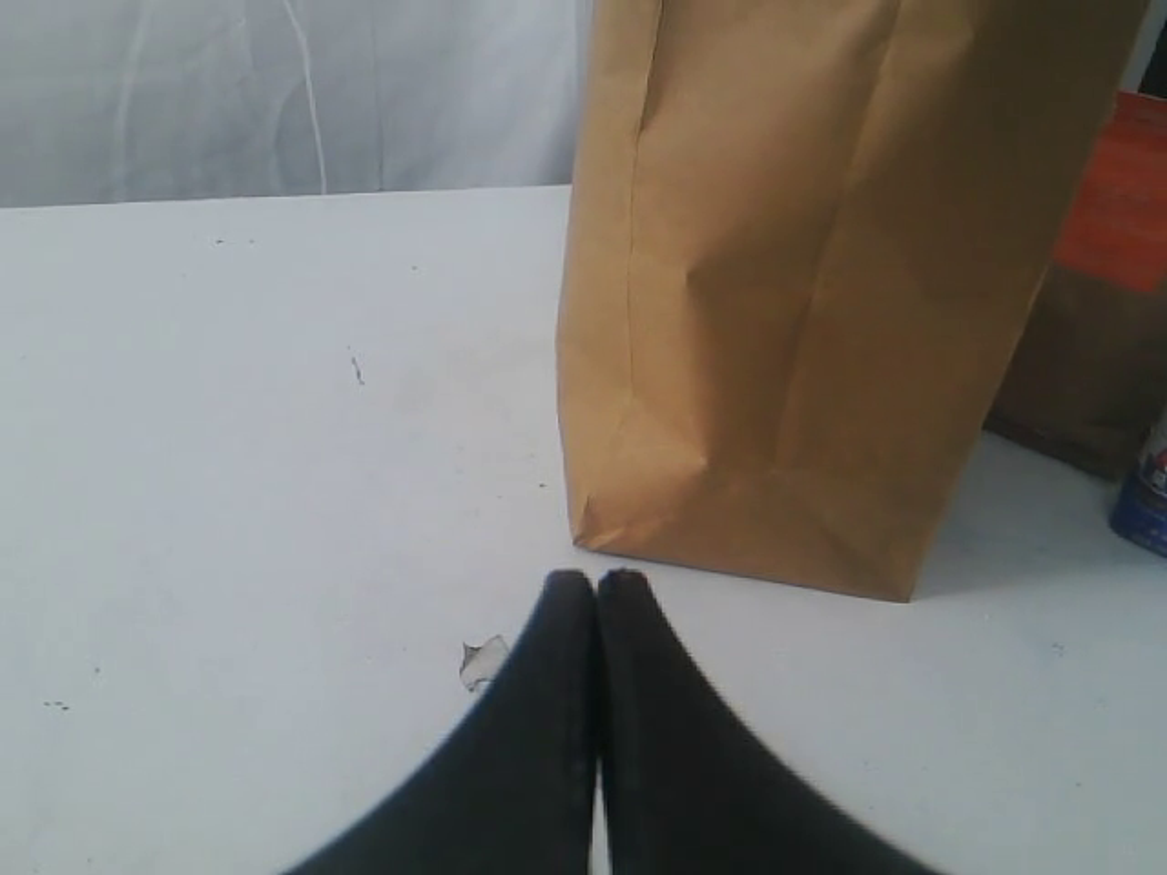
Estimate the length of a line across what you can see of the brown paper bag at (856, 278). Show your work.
Actual size ≈ 16.1 cm
Endpoints: (570, 242), (1029, 301)
Apparent size = √((1029 − 570)² + (301 − 242)²) = 463 px
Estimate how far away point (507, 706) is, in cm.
8.3
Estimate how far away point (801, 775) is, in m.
0.30
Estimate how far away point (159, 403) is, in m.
0.45
